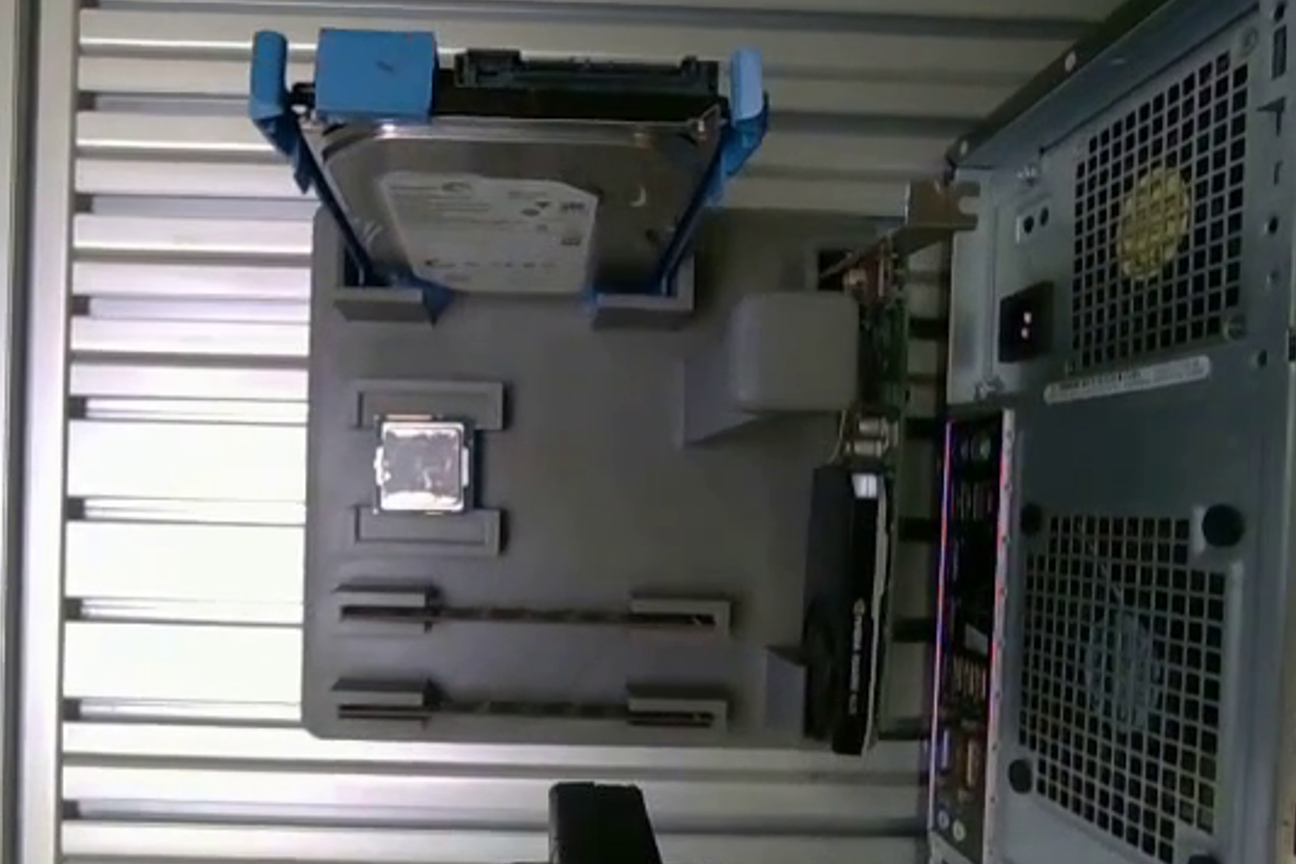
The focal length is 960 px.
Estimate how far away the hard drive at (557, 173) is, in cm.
24.3
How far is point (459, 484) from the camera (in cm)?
35.4
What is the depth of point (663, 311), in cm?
33.4
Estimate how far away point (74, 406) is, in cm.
37.3
